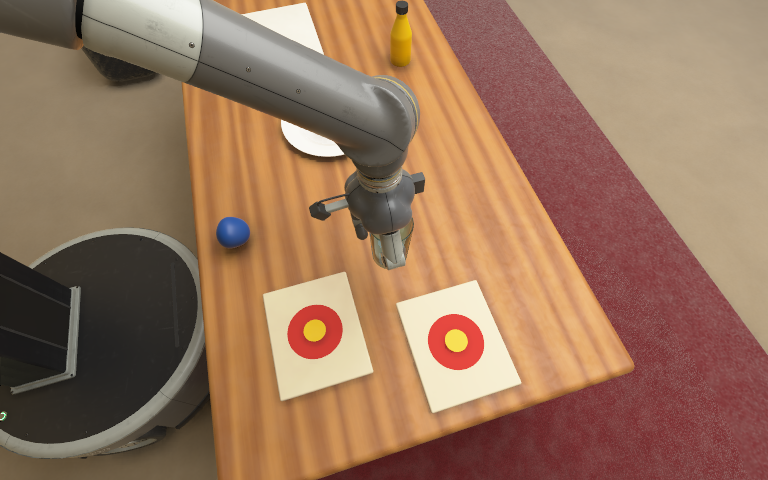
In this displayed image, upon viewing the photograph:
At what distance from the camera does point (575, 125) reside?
5.455 feet

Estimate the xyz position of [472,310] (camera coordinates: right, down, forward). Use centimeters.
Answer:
(18.0, 14.3, 82.1)

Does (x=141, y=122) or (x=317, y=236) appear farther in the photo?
(x=141, y=122)

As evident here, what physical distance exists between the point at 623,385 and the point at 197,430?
124.1 cm

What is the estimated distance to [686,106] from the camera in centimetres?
173.4

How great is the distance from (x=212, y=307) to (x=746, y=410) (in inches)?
57.52

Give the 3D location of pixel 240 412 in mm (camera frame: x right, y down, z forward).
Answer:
(-264, 317, 743)

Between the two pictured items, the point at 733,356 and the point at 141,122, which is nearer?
the point at 733,356

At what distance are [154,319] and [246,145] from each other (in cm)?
50.8

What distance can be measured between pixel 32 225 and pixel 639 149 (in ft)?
7.69

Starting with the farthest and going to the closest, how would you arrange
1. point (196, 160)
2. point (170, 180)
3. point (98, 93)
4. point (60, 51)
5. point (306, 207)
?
point (60, 51), point (98, 93), point (170, 180), point (196, 160), point (306, 207)

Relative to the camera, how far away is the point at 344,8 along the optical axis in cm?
131.3

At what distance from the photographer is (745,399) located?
45.77 inches

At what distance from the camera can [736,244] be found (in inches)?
55.90

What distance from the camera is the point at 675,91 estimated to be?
177.7cm

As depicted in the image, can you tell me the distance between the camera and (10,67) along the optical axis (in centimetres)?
189.5

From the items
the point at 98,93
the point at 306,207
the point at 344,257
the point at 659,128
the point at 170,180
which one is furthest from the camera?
the point at 98,93

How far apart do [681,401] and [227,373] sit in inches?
48.63

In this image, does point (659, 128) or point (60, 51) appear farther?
point (60, 51)

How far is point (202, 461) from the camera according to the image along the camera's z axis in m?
1.12

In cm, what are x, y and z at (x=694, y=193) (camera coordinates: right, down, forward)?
(116.9, -17.5, 152.3)

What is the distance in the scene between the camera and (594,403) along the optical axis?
3.811ft

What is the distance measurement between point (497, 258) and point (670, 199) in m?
1.05
